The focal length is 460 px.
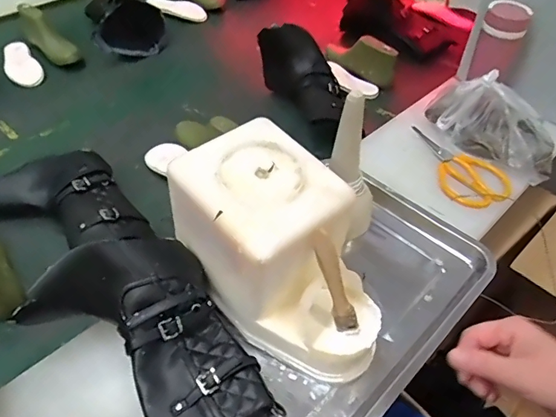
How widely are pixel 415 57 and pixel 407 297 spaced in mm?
699

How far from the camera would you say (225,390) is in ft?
1.404

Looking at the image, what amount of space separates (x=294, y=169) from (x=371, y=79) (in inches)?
22.03

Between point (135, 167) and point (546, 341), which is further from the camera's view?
point (135, 167)

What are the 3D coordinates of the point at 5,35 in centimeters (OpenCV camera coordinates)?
(-58.2, -36.7, 102.8)

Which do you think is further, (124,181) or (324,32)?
(324,32)

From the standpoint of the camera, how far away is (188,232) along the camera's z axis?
490 mm

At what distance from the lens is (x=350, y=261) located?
1.914 feet

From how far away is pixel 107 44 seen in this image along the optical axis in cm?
97.5

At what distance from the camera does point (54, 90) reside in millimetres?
903

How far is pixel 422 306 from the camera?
0.544 m

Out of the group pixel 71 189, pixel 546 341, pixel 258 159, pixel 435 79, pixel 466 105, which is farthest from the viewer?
pixel 435 79

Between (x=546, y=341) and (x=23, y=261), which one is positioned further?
(x=23, y=261)

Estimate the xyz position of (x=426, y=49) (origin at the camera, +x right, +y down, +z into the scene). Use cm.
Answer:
(33.3, -35.3, 103.5)

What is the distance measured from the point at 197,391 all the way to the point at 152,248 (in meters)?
0.145

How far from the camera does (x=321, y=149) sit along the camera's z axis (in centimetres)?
75.6

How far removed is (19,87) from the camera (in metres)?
0.917

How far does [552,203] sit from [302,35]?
55.5cm

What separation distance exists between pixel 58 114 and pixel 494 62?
775 mm

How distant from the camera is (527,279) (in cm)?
76.4

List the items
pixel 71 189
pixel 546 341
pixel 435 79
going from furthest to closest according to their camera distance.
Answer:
pixel 435 79, pixel 71 189, pixel 546 341

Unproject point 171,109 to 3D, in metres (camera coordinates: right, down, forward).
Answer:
(-0.200, -0.188, 0.896)

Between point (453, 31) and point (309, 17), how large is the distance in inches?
13.62
